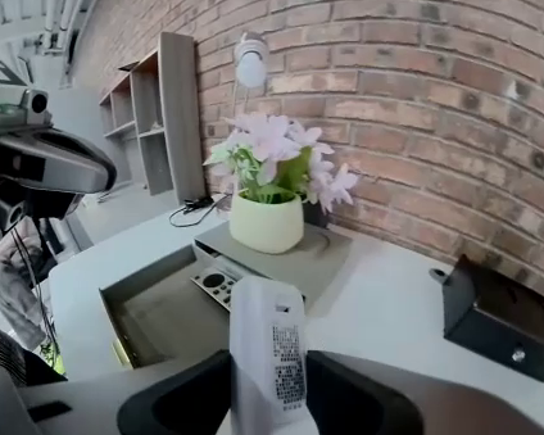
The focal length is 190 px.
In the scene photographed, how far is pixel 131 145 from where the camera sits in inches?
42.69

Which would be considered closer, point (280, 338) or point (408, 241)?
point (280, 338)

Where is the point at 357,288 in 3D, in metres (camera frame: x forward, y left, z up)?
(0.298, -0.147, -0.115)

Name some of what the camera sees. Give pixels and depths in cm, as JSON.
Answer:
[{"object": "printed label", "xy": [288, 368], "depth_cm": 8.0}, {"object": "white remote", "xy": [268, 407], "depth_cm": 6.5}]

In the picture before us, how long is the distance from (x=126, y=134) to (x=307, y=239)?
1.38 m

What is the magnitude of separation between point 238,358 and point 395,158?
0.46m

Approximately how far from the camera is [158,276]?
0.966 feet

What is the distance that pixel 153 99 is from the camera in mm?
725

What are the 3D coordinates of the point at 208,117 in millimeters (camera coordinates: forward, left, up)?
(665, 222, 365)

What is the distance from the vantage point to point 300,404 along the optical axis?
70 mm

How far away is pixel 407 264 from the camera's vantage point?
1.178ft

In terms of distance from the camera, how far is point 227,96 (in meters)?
0.59

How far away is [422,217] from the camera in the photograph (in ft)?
1.25

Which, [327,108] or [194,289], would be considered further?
[327,108]

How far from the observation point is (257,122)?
0.23m

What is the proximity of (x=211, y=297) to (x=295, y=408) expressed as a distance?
0.745 ft

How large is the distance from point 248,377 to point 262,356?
0.01 m

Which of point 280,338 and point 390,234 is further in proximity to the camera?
point 390,234
